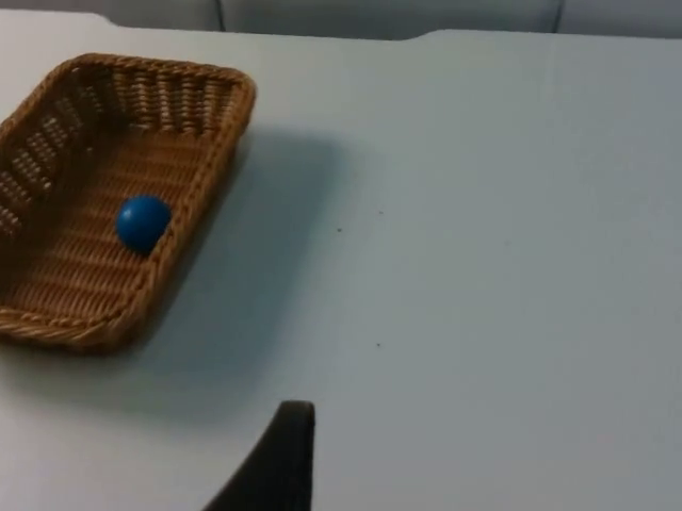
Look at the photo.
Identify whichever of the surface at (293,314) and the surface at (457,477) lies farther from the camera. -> surface at (293,314)
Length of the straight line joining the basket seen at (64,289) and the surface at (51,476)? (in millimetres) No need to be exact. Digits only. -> 141
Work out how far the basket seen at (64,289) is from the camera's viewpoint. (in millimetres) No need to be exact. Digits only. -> 472
